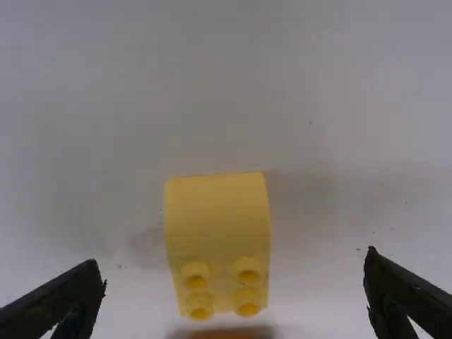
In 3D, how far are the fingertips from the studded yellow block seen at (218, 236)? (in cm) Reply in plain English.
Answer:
Straight-line range from the fingertips to the studded yellow block seen at (218, 236): 2.3 cm.
